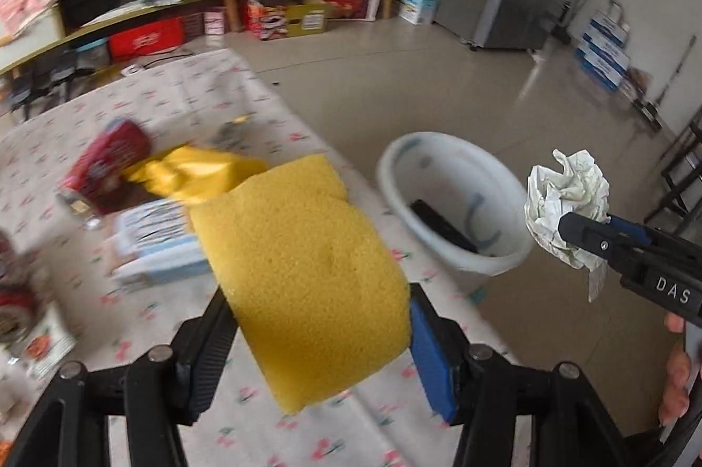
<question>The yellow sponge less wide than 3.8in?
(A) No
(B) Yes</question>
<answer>B</answer>
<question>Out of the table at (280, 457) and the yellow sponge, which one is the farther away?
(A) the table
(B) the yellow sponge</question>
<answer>A</answer>
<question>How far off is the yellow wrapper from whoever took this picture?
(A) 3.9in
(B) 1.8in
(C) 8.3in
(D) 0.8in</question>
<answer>C</answer>
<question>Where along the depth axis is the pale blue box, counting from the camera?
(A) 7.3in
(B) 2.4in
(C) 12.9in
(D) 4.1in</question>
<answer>A</answer>
